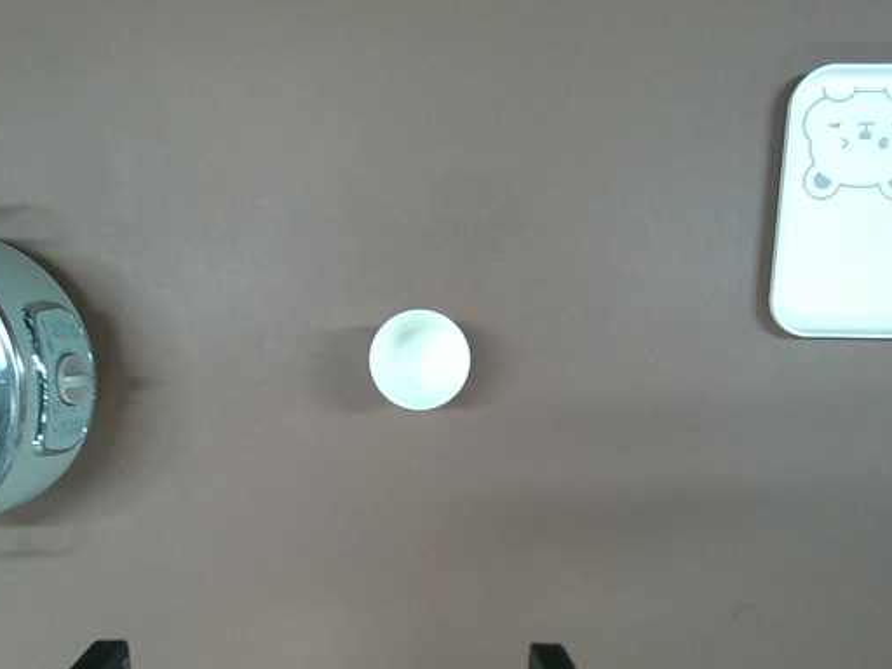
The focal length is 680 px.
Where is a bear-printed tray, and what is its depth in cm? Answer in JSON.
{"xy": [856, 263], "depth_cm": 57.3}
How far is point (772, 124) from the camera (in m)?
0.56
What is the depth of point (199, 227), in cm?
59.7
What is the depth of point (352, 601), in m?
0.64
